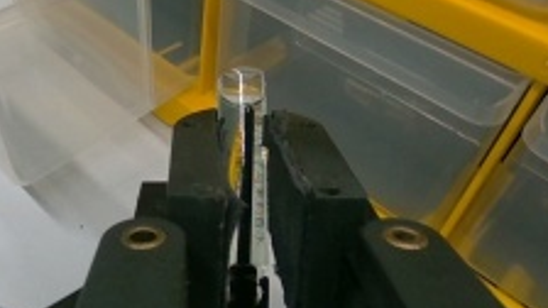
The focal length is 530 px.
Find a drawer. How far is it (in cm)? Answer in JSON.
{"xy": [392, 101], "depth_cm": 18.0}
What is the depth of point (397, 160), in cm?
19.1
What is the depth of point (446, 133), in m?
0.171
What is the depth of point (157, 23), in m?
0.212
